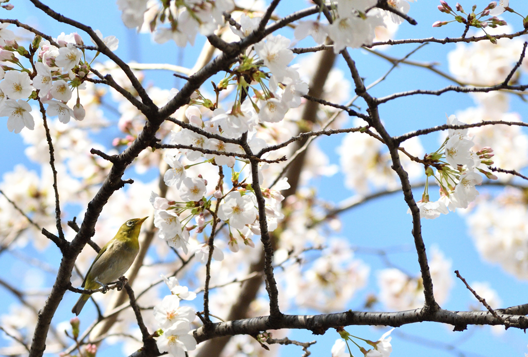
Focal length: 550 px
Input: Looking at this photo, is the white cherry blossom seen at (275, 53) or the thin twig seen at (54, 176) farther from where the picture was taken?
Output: The thin twig.
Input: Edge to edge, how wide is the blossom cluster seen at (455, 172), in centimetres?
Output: 7.2 centimetres.
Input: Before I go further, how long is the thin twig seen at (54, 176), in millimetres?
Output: 153 millimetres.
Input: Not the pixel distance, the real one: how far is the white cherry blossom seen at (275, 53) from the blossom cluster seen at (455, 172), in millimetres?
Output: 223 millimetres.
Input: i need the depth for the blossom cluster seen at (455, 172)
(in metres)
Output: 0.549 metres.
